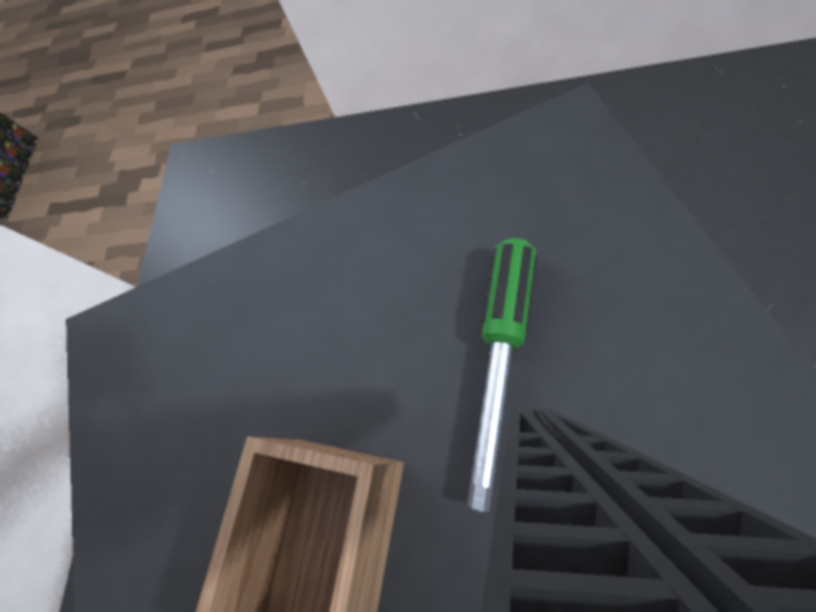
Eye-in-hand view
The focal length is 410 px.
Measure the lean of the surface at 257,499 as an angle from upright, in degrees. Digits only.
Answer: 0
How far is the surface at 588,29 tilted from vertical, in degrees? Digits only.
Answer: 0
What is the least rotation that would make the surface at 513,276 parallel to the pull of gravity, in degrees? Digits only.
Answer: 83
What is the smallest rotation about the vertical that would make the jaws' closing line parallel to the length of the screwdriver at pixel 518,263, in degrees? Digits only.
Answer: 81
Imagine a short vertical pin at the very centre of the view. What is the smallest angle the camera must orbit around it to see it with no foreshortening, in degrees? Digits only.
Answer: 67
